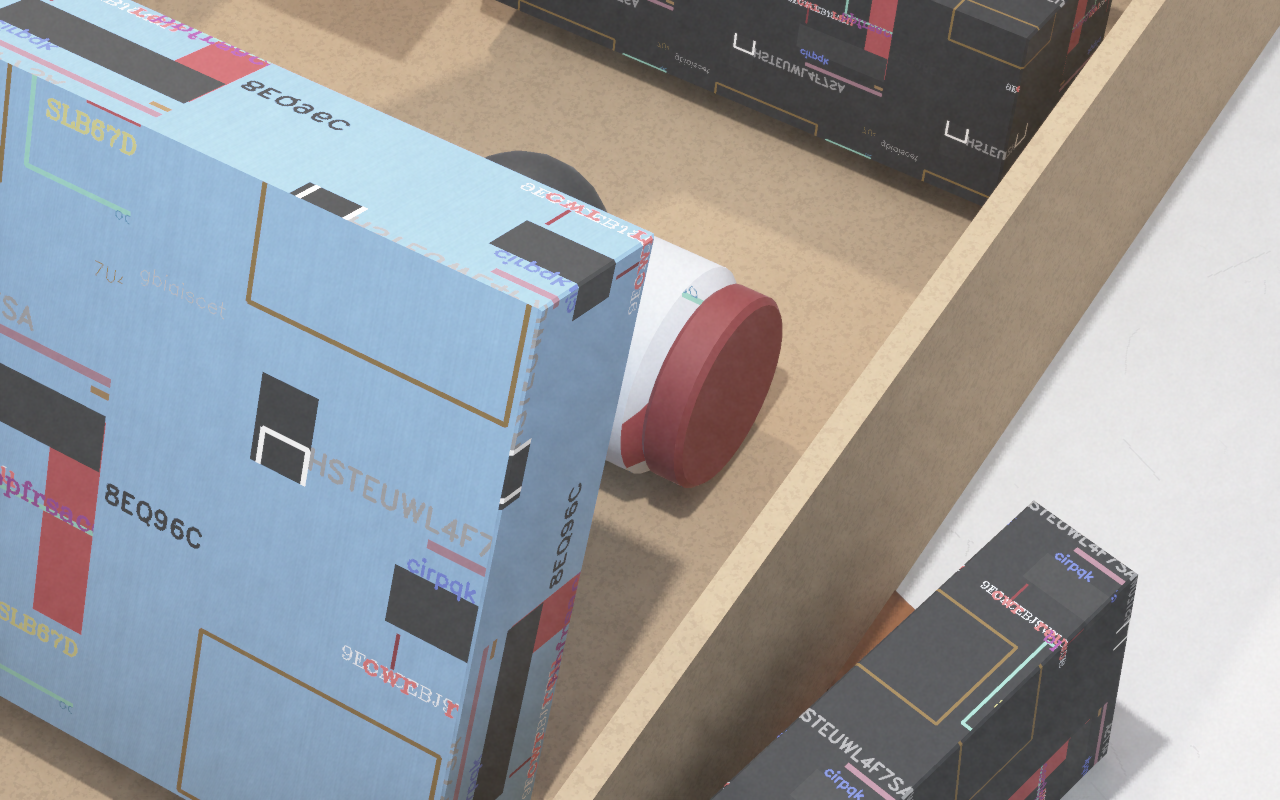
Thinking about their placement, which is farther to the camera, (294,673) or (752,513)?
(752,513)

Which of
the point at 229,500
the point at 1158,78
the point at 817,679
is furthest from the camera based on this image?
the point at 1158,78

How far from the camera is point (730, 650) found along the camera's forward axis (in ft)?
2.694

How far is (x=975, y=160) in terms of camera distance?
1.015m

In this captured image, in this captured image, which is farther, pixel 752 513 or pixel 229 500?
pixel 752 513

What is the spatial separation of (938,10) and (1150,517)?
0.182m

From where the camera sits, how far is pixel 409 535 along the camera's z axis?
2.614 feet

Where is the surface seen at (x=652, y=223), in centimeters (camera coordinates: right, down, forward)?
(0.4, -6.2, 104.7)

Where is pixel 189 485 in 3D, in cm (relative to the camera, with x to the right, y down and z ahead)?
(-12.6, 2.4, 83.1)

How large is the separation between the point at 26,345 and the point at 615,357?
172mm

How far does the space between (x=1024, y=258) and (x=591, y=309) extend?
19.8cm

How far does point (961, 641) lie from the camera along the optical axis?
82.2cm

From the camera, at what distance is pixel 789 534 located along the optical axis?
2.706 ft

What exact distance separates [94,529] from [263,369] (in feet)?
0.299

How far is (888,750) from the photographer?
2.629 feet

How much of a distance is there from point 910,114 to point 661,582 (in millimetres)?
191

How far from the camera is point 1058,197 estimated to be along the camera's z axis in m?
0.928

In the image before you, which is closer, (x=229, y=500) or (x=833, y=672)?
(x=229, y=500)

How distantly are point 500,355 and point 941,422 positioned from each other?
0.204m

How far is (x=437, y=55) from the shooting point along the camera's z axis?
110.2 centimetres

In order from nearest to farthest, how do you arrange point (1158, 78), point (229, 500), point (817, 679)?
1. point (229, 500)
2. point (817, 679)
3. point (1158, 78)

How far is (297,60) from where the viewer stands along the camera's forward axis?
3.617 feet

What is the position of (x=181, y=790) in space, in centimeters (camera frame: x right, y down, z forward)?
(-13.6, 11.6, 88.0)
